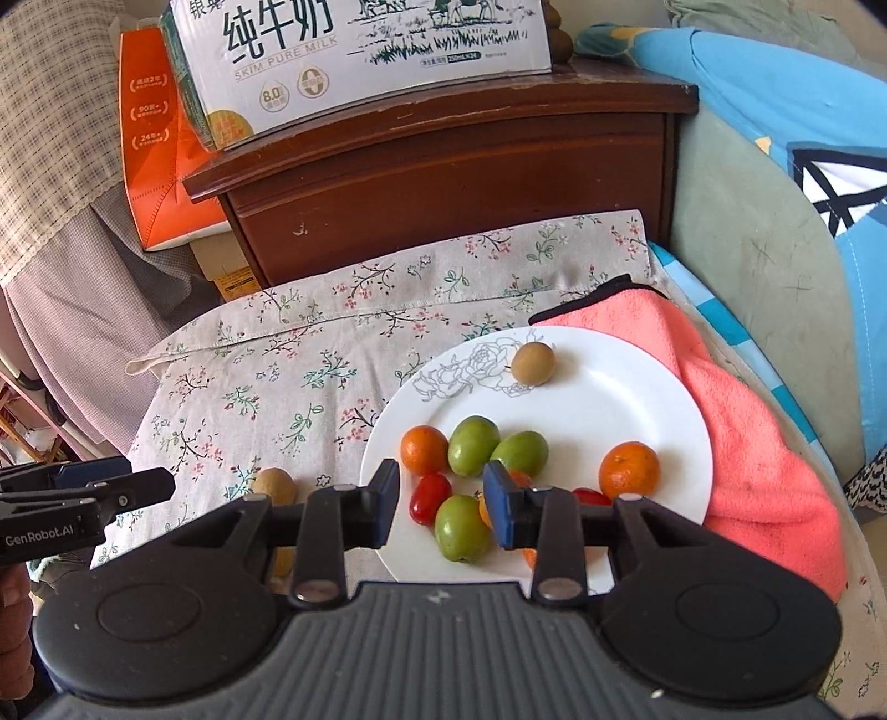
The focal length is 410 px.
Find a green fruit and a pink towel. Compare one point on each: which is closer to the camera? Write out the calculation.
Green fruit: pixel (472, 441), depth ≈ 22.1 cm
Pink towel: pixel (771, 506), depth ≈ 15.0 cm
Depths: 15.0 < 22.1
Answer: pink towel
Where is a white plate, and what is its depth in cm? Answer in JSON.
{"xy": [611, 393], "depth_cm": 24.4}
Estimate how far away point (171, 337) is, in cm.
40.6
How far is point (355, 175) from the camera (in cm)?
33.3
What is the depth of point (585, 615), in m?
0.05
